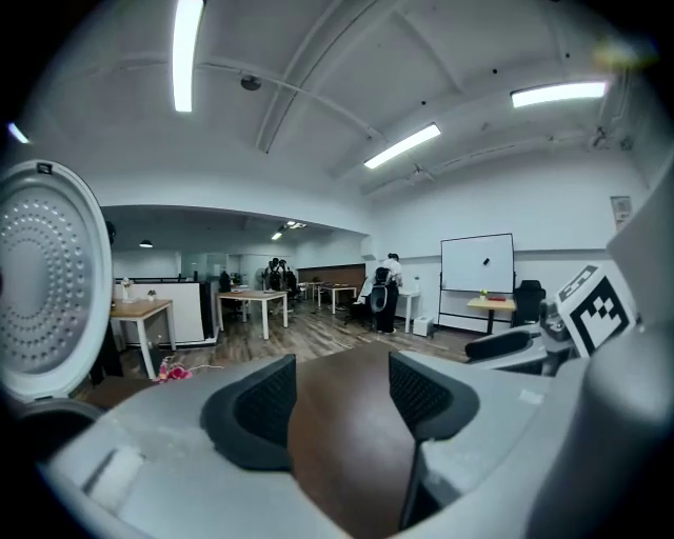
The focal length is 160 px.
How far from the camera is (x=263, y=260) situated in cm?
503.6

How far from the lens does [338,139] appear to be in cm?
225.4

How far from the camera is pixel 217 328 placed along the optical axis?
2301 mm

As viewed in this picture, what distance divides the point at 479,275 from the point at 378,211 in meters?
2.72

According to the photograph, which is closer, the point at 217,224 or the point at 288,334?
the point at 288,334

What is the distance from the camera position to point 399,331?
2.88 metres

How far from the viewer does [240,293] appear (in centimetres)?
281.3

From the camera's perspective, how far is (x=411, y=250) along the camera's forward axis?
3198 millimetres

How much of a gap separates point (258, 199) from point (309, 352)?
256.9cm

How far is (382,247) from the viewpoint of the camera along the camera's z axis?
3.79 metres

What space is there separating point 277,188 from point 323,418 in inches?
124.00

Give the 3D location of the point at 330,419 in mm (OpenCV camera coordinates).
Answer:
(-32, 350, 304)

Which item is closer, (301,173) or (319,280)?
(301,173)

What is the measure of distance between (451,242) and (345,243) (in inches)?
124.85

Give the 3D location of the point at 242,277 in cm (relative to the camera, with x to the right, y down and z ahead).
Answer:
(-332.2, 8.5, 475.5)

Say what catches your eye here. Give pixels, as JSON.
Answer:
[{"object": "lid", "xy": [41, 284]}]

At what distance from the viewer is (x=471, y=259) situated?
7.241ft
